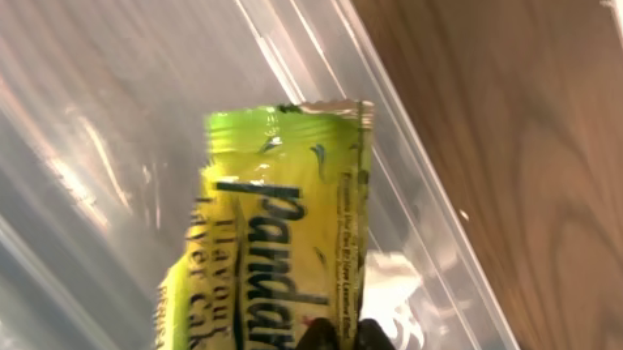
Distance, the surface at (x=47, y=327) to the yellow-green wrapper @ (x=273, y=255) (centimetres)? Digits only.
18.2

Report the depth value at the yellow-green wrapper @ (x=273, y=255). In centimetres, please. Digits only.
8.7

Which of the surface at (x=235, y=225) and the surface at (x=16, y=267) is at the greater distance from the camera?
surface at (x=16, y=267)

I need the depth offset of the surface at (x=370, y=22) relative to the surface at (x=195, y=344), please. In centimetres, please. Digits only.
14.5

how far between the surface at (x=16, y=267) and the surface at (x=370, y=22)
In centimetres, please. Digits only.
21.5

